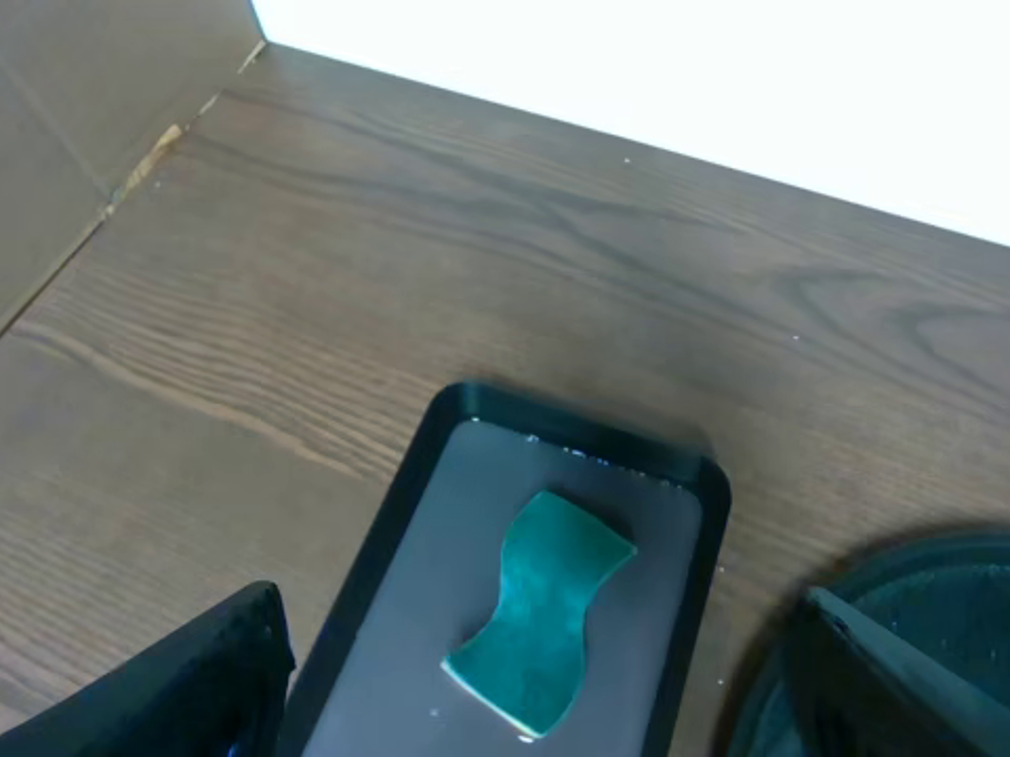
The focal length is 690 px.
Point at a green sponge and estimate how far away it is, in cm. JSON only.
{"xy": [531, 711], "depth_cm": 35.3}
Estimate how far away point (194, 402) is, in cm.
46.8
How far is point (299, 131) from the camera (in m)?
0.593
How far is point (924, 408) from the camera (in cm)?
46.0
